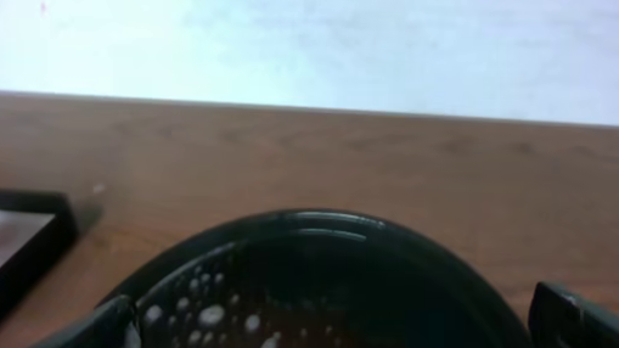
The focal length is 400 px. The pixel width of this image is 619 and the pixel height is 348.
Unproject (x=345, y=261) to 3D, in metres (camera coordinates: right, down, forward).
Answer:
(0.035, 0.082, 0.372)

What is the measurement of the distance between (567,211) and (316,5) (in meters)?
0.408

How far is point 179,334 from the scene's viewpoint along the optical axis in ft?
1.066

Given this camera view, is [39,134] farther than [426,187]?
Yes

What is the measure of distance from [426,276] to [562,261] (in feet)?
0.452

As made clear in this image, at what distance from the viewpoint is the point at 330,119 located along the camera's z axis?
628mm

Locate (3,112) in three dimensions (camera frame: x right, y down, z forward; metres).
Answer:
(-0.565, -0.113, 0.744)

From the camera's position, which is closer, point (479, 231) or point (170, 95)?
point (479, 231)

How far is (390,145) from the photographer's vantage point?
55.5 centimetres

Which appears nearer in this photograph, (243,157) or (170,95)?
(243,157)

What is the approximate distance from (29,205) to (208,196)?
0.199 m

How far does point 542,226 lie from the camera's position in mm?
402

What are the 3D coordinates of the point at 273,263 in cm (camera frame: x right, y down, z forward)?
(-3.4, 8.6, 37.8)

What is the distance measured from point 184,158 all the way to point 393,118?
1.054ft

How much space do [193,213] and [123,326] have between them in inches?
15.07

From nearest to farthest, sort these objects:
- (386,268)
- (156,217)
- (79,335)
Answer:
(79,335), (386,268), (156,217)

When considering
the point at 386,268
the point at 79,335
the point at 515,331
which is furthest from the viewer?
the point at 386,268

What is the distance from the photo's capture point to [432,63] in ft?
1.904

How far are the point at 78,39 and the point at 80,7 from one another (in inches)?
2.39

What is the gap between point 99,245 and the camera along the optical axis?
43.0cm

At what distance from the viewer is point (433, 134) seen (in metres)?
0.573

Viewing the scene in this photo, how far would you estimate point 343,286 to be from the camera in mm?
350

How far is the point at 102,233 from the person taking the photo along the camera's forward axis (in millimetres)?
446
